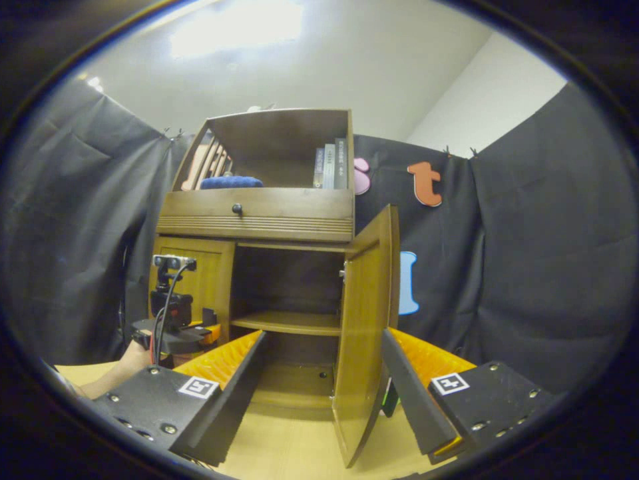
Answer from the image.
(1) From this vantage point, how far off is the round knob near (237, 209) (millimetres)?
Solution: about 483 mm
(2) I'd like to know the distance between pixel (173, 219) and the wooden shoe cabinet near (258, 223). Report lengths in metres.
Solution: about 0.260 m
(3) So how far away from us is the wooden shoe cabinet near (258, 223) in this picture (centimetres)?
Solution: about 48.6 cm
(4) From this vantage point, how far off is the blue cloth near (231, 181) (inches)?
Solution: about 21.8 in
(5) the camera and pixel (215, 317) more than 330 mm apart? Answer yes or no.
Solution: yes
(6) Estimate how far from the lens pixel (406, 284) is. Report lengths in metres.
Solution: about 0.834 m
